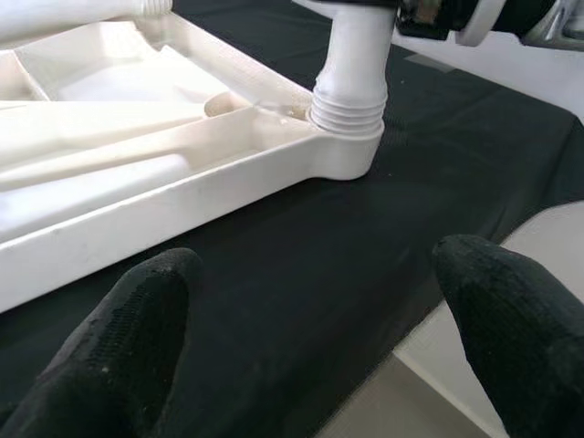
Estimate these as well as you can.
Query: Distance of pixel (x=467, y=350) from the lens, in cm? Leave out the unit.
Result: 8.2
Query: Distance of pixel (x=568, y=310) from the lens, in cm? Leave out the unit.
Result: 6.1
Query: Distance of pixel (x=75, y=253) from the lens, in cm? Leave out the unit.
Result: 18.9
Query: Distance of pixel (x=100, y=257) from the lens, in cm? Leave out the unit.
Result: 20.3
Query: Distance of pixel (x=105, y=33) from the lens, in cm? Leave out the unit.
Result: 37.8
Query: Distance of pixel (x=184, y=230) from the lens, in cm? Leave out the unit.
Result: 23.5
